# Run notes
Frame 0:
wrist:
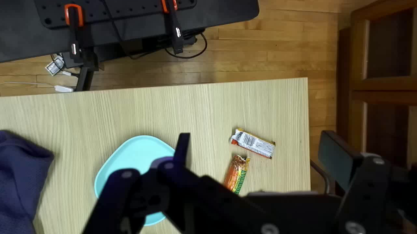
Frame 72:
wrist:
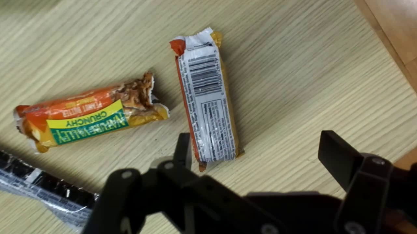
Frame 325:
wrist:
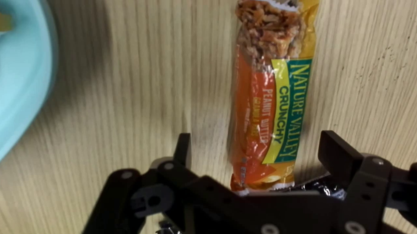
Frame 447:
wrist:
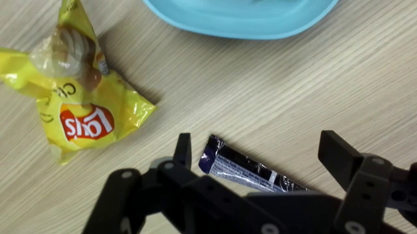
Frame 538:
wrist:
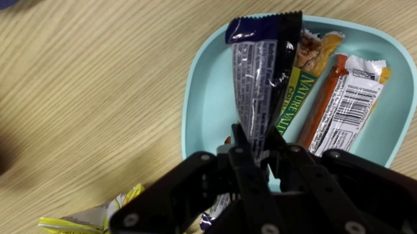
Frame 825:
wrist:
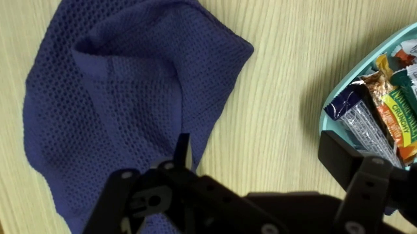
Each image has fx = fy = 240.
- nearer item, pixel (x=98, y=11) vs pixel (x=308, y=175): pixel (x=98, y=11)
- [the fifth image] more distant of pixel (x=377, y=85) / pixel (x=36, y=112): pixel (x=36, y=112)
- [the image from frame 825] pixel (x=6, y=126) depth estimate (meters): 0.252
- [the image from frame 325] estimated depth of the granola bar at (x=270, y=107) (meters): 0.137
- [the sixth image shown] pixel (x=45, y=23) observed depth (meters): 0.226
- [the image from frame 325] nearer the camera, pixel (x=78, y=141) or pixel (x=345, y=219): pixel (x=345, y=219)
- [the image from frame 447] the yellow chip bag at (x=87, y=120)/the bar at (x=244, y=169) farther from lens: bar
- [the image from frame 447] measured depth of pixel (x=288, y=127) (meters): 0.270
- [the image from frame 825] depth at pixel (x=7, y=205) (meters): 0.278
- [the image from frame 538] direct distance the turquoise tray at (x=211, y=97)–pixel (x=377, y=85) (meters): 0.138
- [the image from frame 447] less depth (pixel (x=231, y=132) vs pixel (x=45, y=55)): pixel (x=45, y=55)
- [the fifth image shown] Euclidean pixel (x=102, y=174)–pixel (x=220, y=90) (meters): 0.181
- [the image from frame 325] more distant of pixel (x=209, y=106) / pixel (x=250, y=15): pixel (x=209, y=106)
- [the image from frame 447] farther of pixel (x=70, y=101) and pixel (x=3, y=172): pixel (x=3, y=172)
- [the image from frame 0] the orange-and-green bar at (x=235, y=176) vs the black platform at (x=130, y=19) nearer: black platform
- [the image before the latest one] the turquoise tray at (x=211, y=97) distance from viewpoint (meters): 0.235
